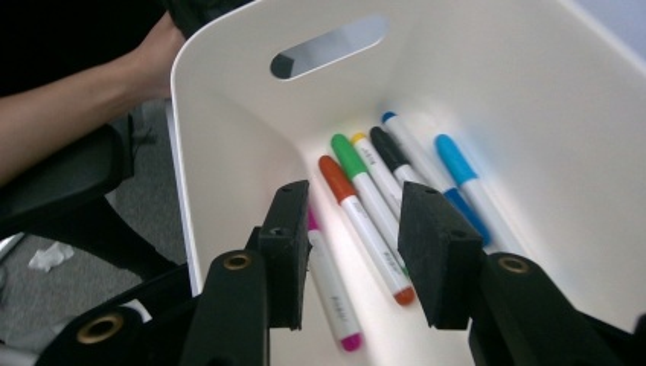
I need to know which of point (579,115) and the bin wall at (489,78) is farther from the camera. bin wall at (489,78)
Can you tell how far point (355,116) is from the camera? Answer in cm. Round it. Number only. 29
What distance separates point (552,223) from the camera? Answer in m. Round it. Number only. 0.21
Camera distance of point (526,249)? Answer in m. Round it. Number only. 0.23
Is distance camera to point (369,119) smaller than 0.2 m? no
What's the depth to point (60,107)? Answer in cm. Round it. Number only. 30
